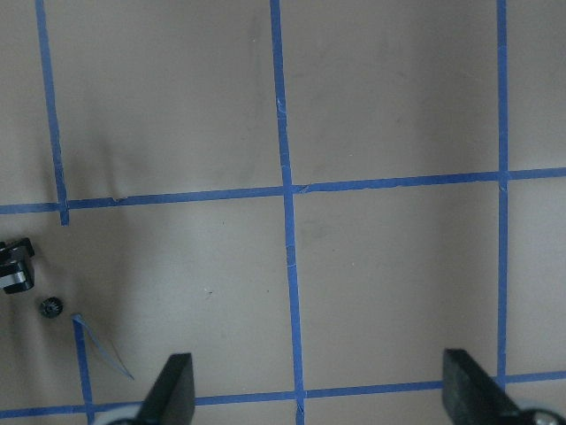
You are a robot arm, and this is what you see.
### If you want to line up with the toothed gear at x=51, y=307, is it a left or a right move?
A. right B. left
B.

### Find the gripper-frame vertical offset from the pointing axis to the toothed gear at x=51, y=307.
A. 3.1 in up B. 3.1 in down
B.

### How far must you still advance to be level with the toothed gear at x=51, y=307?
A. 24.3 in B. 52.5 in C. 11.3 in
C.

